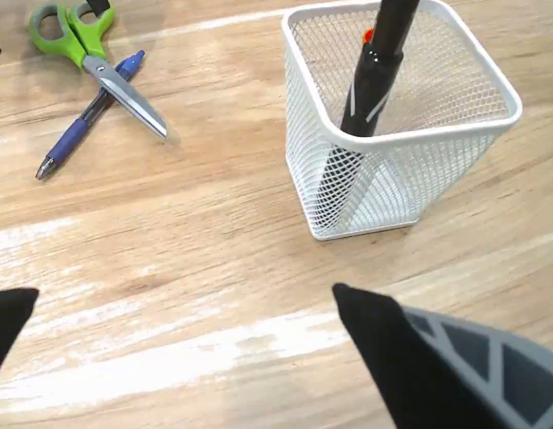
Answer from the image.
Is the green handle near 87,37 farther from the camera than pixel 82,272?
yes
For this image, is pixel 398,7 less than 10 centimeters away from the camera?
no
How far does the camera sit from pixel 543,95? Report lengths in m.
The camera is 0.406 meters from pixel 543,95.
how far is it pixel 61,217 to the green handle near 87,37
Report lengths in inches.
6.5 inches or so.
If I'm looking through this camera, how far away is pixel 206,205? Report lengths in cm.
It's 31.7 centimeters away.
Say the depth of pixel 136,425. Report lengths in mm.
It's 243 millimeters away.
